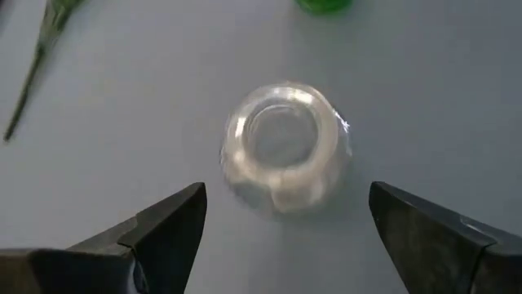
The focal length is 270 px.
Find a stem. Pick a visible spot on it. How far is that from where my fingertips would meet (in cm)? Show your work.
Where the fingertips would meet: pixel (288, 195), depth ≈ 11.0 cm
Stem: pixel (41, 52), depth ≈ 28.2 cm
Ahead = object depth - fingertip depth = 28.2 - 11.0 = 17.2 cm
Right of the fingertips ≈ -25.0 cm
Down from the fingertips ≈ -12.3 cm
Total distance = sqrt(ahead^2 + right^2 + down^2) = sqrt(17.2^2 + (-25.0)^2 + (-12.3)^2) = 32.7 cm
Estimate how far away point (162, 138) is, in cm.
23.4
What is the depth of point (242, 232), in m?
0.200
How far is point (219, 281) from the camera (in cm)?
19.2
